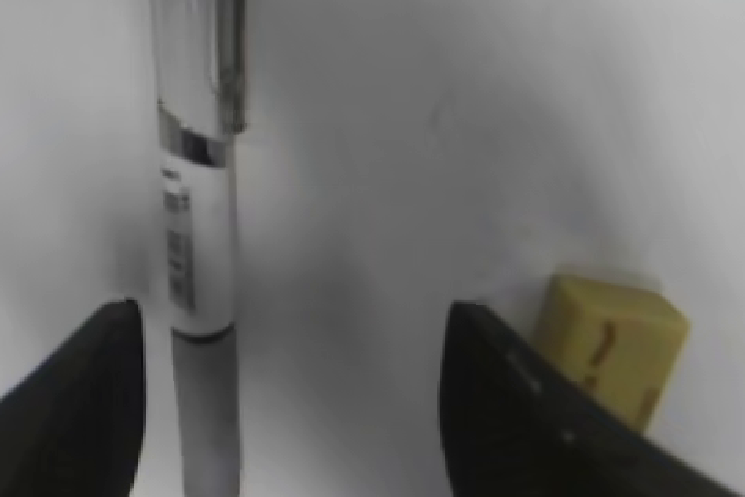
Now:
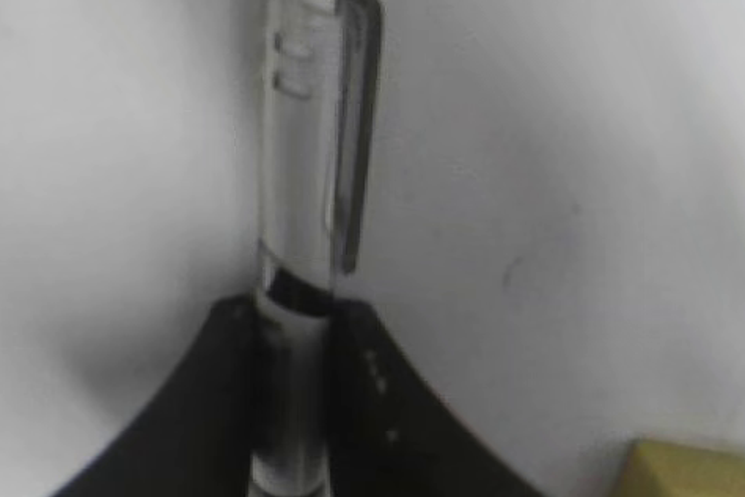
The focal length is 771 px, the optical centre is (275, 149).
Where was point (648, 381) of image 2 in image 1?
[566, 217]
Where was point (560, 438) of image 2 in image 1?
[492, 270]
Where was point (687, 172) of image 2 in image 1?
[590, 23]
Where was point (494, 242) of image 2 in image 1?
[430, 86]
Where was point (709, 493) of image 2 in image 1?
[620, 311]
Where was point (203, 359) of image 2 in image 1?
on the gripper
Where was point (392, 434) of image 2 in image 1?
on the gripper
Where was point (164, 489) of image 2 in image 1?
on the gripper
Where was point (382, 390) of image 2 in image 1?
on the gripper
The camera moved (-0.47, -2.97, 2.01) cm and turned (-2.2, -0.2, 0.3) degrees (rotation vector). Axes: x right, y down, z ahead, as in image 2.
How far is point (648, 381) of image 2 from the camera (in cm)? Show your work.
In image 1: (566, 217)
Lens distortion: small
Without the rotation = (566, 217) rotated by (2.2, 0.2, -0.3) degrees = (569, 186)
Disparity in y = 186 - 381 = -195 px
Pixels from centre = 186 - 149 = 37 px
Depth = (focal length * move down - pixels from centre * move ahead) / disparity = (771 * (-2.97) - 37 * 2.01) / (-195) = (-2289.87 - 74.37) / (-195) = -2364.24 / (-195) = 12.1 cm
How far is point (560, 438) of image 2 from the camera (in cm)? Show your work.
In image 1: (492, 270)
Lens distortion: small
Without the rotation = (492, 270) rotated by (2.2, 0.2, -0.3) degrees = (494, 239)
Disparity in y = 239 - 438 = -199 px
Pixels from centre = 239 - 149 = 90 px
Depth = (focal length * move down - pixels from centre * move ahead) / disparity = (771 * (-2.97) - 90 * 2.01) / (-199) = (-2289.87 - 180.9) / (-199) = -2470.77 / (-199) = 12.4 cm
